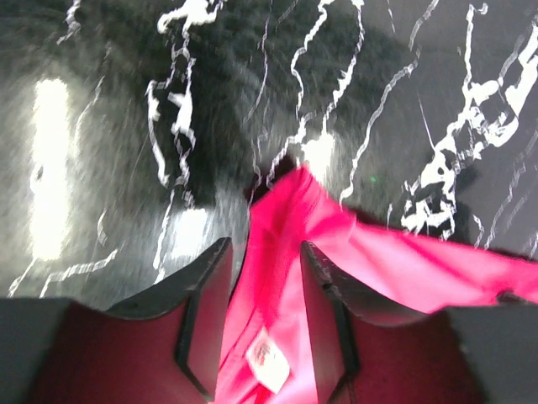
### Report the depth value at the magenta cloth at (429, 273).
Its depth is about 237 mm.

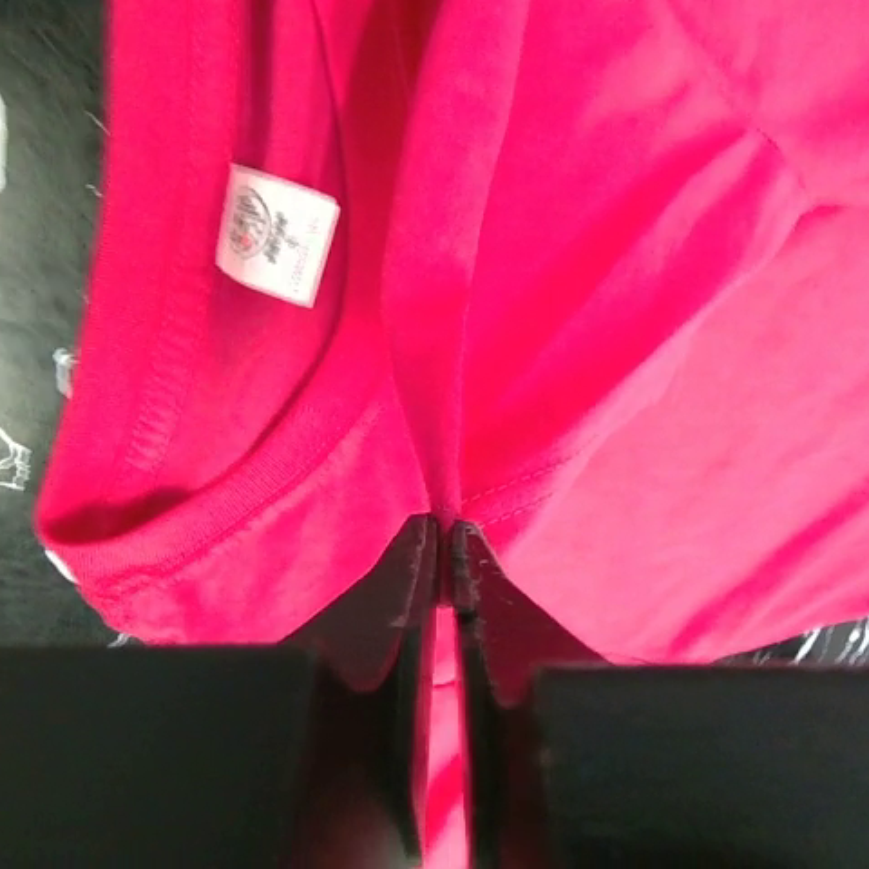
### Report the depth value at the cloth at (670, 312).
Its depth is about 226 mm.

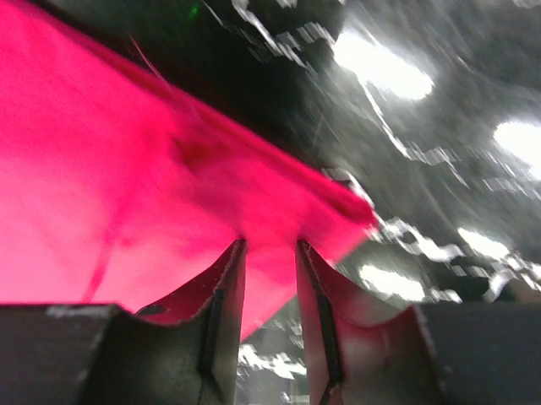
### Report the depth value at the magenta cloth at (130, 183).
Its depth is about 136 mm.

